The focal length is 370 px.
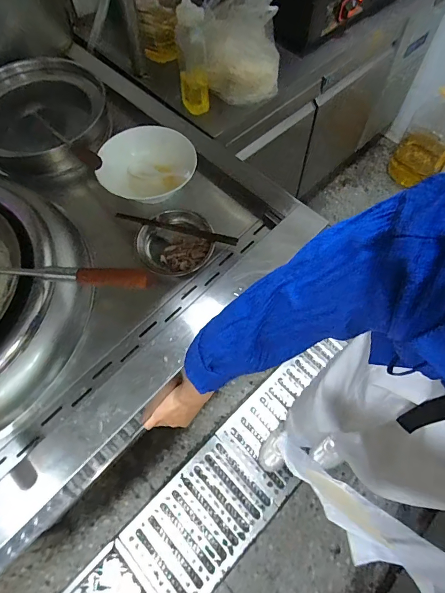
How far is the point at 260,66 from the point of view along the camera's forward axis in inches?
31.45

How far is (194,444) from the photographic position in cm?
127.2

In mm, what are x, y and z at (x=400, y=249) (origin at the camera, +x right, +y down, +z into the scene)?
(105, -28, 214)

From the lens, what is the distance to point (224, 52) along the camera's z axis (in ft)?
2.413

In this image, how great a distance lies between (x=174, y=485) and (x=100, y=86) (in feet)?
3.778

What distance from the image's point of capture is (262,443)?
1.262m

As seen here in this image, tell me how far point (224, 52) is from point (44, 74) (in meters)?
0.422

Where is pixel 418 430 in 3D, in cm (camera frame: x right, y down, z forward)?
(34.1, 23.0, 65.0)

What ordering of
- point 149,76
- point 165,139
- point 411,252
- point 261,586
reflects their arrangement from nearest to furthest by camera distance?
point 411,252
point 165,139
point 149,76
point 261,586

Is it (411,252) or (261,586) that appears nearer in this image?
(411,252)

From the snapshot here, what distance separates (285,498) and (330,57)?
4.355 feet

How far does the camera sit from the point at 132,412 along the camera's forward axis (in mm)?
576

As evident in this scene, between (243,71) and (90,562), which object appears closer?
(243,71)

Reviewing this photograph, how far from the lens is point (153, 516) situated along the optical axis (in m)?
1.197

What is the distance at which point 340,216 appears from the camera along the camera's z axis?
1.674m

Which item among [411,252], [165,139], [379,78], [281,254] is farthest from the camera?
[379,78]

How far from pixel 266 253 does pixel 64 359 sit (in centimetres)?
39.8

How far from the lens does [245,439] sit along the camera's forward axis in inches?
49.95

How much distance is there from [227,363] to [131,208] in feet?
1.819

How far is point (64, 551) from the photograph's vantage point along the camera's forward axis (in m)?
1.172

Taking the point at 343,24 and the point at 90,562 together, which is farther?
the point at 90,562

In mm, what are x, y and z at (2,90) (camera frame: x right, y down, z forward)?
(-473, -446, 798)

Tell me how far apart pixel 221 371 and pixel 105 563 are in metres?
1.015
